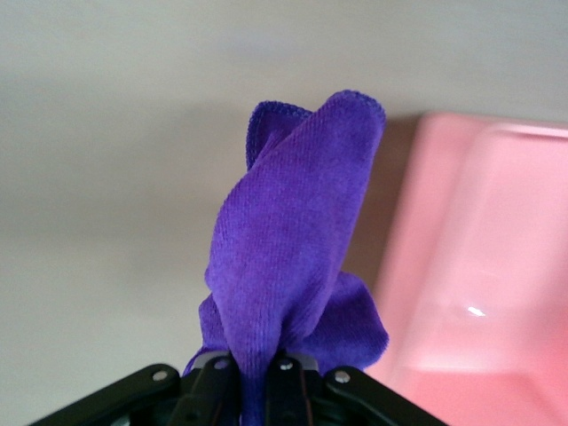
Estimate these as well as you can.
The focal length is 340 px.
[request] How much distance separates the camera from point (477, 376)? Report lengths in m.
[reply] About 0.414 m
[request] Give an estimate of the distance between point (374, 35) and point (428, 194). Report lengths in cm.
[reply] About 14.6 cm
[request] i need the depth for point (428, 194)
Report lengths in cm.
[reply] About 31.6 cm
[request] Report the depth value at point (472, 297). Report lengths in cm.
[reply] About 37.2 cm
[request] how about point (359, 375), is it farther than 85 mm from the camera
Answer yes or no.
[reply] Yes
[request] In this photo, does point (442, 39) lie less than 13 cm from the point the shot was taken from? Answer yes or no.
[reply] No
